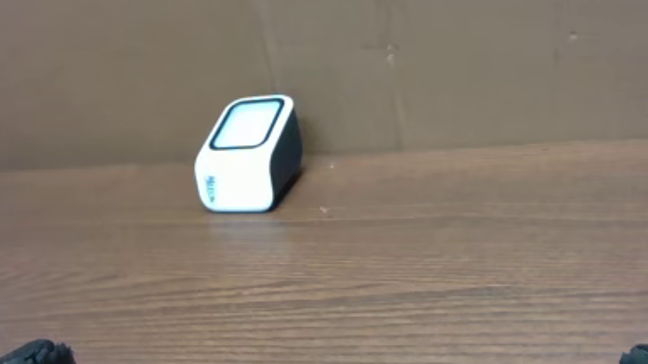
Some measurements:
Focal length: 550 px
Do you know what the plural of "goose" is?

Geese

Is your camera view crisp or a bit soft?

A bit soft and blurry

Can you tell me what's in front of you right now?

I see a small white and dark boxy device with a framed window on its slanted face, sitting on a brown wood-grain surface in front of a plain brown backdrop.

How far into the scene is point (x=560, y=232), counting from the camera? Answer in a sentence.

Relative to the camera, point (x=560, y=232) sits at a depth of 17.1 in.

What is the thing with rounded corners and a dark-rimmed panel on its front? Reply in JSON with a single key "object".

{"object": "small boxy electronic device, possibly a scanner"}

